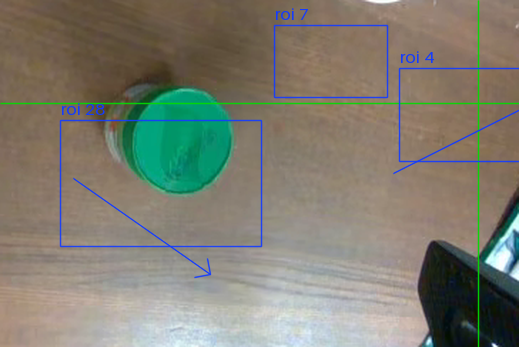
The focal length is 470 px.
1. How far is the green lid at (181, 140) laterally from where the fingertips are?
0.3 inches to the left
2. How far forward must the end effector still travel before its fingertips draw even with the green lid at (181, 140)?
6.8 inches
